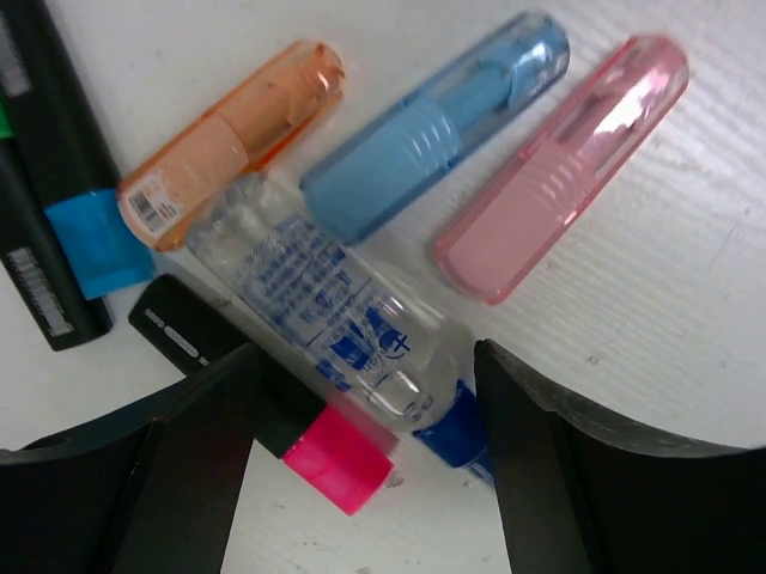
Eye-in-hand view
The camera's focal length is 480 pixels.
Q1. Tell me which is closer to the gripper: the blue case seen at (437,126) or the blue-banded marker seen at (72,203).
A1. the blue case

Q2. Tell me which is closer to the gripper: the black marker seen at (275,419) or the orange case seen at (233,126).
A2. the black marker

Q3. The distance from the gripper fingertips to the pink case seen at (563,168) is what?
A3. 0.078 m

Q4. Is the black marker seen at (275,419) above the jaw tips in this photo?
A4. no

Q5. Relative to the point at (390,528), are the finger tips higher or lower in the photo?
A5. higher

